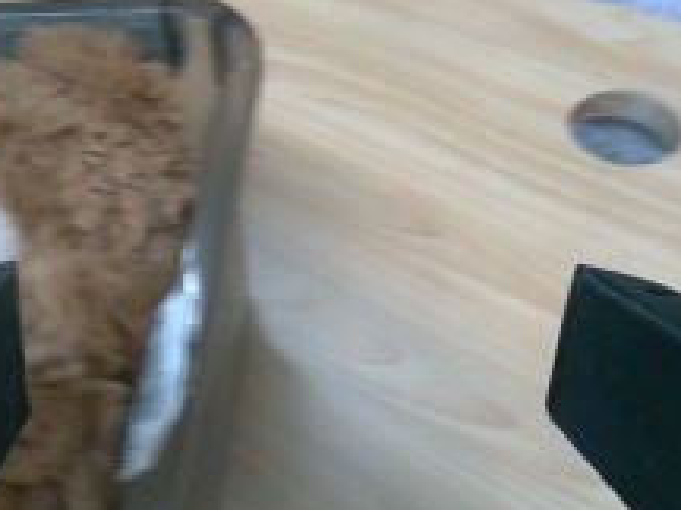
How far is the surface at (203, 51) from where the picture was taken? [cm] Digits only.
22.0
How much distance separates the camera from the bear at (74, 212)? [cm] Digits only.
19.4
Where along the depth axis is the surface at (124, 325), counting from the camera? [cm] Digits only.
18.7
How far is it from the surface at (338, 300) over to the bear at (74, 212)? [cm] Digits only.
13.7
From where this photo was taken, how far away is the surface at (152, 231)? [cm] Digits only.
20.5
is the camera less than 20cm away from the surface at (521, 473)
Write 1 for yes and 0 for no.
0
